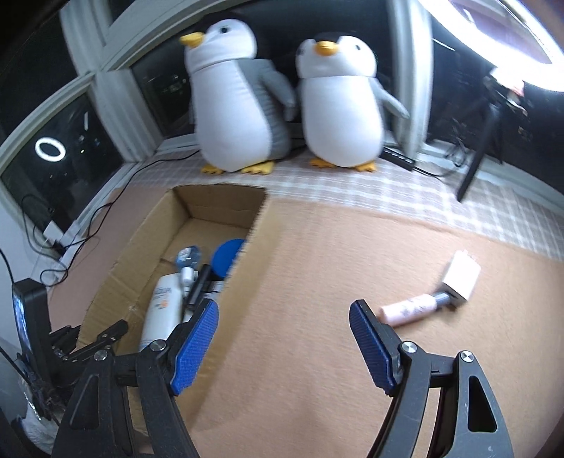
From where the camera sits, does the spot at [311, 410] lie nearer than the checked cloth located at [353, 183]?
Answer: Yes.
Range to the spot at [344, 163] (meters)?
Answer: 0.307 metres.
Give the depth of the pink tube located at [412, 308] relative to the camera. I need it in meters.
Answer: 0.163 metres.
Say how far the pink tube located at [412, 308] is from the small white carton located at [460, 280]. I need it in meters.
Answer: 0.064 metres.
Which lies at a shorter distance from the camera: the spot at [139, 282] or the small white carton located at [460, 280]?
Answer: The small white carton located at [460, 280].
